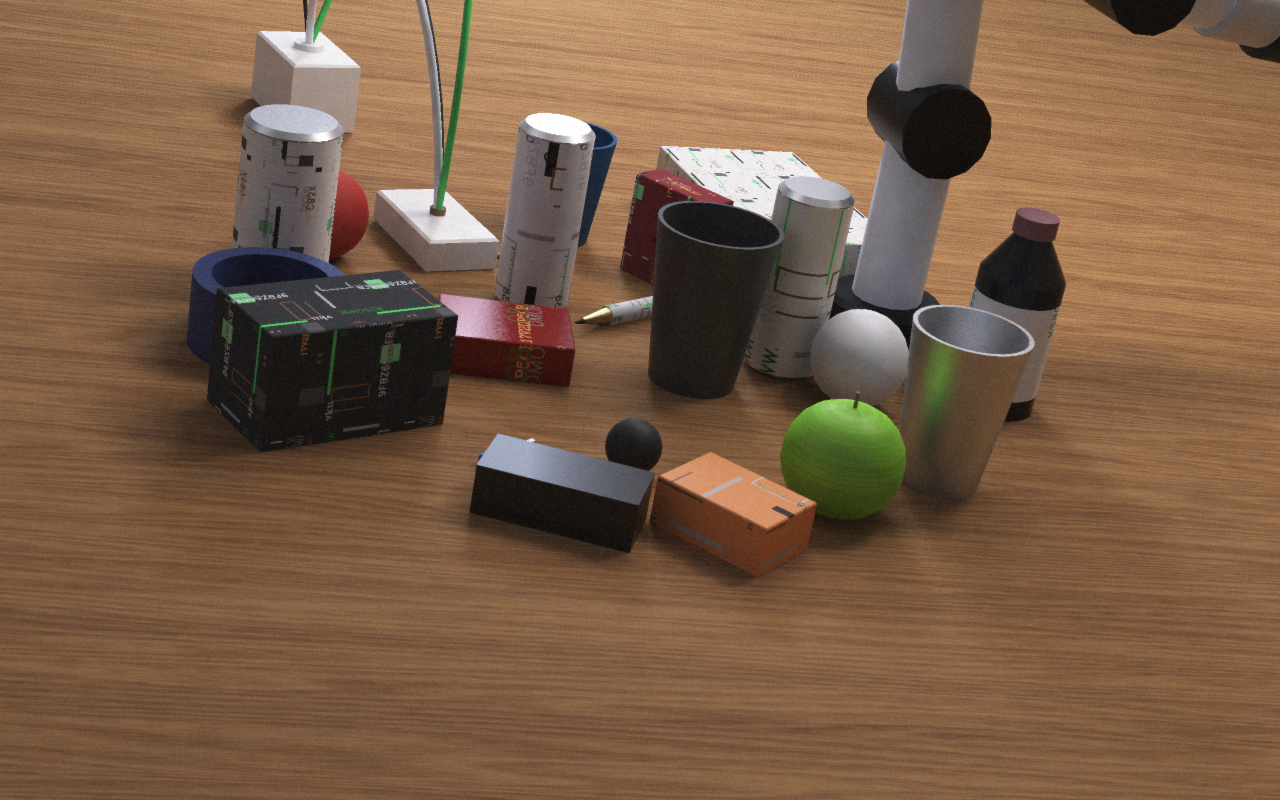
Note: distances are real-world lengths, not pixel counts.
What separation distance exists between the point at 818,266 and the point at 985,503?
20.2 centimetres

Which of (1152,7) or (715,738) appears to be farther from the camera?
(1152,7)

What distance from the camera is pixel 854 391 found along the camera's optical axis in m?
1.42

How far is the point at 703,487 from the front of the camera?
4.027ft

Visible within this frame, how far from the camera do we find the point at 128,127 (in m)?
1.71

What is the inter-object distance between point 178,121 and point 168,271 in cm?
31.8

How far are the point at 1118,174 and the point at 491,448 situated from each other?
3.360 feet

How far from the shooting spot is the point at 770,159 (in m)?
1.74

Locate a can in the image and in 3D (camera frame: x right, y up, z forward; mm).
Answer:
(544, 210), at (-66, 130, 1461)

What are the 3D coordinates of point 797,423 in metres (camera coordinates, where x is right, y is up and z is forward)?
(0.094, -0.014, 1.275)

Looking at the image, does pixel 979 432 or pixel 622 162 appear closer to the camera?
pixel 979 432

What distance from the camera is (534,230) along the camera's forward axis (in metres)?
1.47

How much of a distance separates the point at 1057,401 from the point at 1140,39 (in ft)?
3.97

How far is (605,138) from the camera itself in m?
1.63

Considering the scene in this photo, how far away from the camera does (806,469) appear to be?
49.55 inches

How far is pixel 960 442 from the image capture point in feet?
4.33

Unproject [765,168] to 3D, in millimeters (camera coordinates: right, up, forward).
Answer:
(102, 187, 1720)
